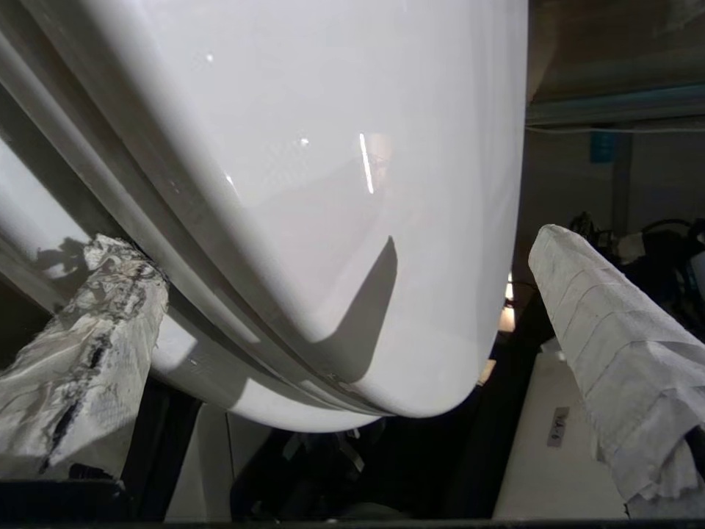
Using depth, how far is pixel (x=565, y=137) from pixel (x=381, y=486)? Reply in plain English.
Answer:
The segment joining pixel (x=565, y=137) and pixel (x=381, y=486) has a length of 1.002 m.
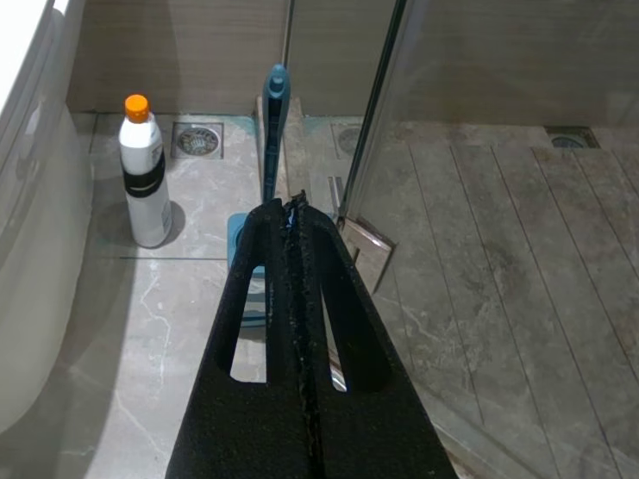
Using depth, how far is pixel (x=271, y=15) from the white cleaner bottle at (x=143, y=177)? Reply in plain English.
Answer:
The segment joining pixel (x=271, y=15) and the white cleaner bottle at (x=143, y=177) has a length of 0.362 m.
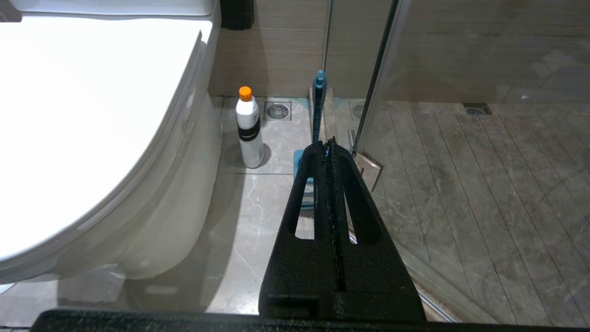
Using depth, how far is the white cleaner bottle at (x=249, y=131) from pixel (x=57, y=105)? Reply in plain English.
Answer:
The segment joining the white cleaner bottle at (x=249, y=131) and pixel (x=57, y=105) has a length of 0.394 m.
